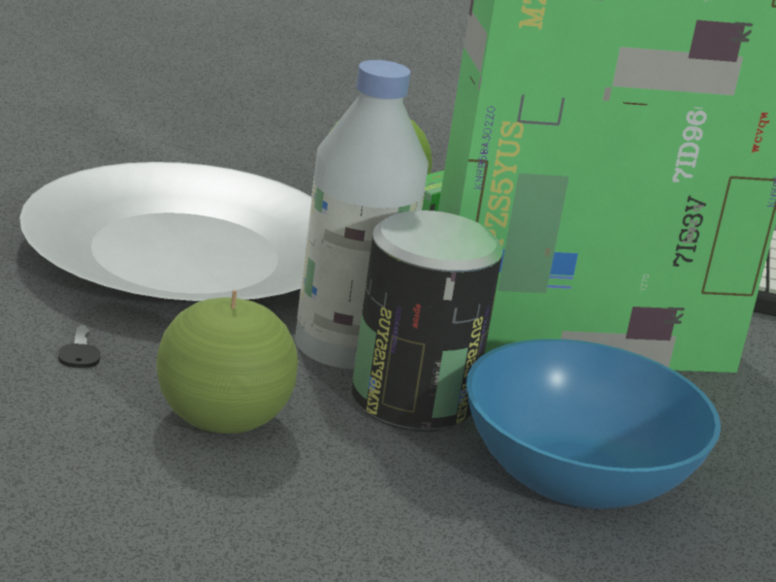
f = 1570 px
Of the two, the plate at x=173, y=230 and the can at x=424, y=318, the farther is the plate.
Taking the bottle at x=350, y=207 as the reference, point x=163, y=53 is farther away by 530 mm.
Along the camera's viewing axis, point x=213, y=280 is 1035 mm out.
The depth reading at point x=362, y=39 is 1564 mm.
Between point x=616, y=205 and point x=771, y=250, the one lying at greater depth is point x=771, y=250.
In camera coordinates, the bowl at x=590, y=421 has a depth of 921 mm.
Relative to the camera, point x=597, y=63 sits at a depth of 908 mm.
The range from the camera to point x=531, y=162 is 931 mm.
